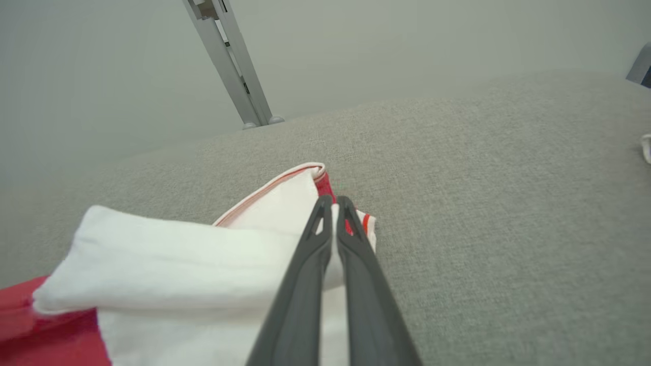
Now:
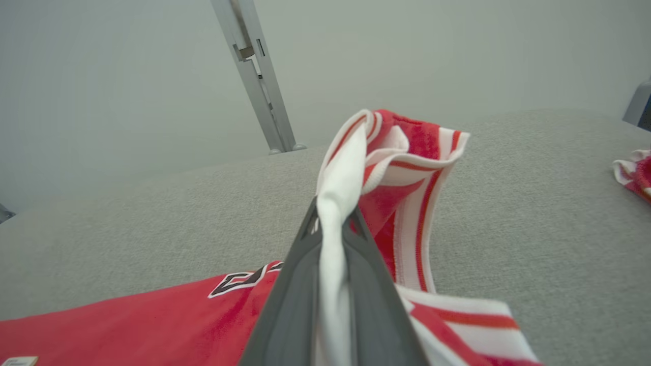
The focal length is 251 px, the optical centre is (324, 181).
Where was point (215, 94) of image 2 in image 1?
[175, 61]
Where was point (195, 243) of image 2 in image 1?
hidden
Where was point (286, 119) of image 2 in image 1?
[259, 89]
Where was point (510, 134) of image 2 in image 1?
[514, 102]
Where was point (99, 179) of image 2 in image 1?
[59, 164]
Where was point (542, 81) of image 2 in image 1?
[543, 40]
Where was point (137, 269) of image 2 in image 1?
hidden
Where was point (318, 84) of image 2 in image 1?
[293, 46]
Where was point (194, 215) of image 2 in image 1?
[134, 213]
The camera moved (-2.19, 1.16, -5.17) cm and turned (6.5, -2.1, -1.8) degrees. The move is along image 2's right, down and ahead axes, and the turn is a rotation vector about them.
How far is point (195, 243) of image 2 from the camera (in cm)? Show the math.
Same point in image 1: hidden, so can't triangulate
Depth by eye ~ 24.4 cm
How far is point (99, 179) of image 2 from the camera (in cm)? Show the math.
Same point in image 1: (59, 164)
Lens distortion: too large to triangulate
Depth by eye ~ 73.7 cm
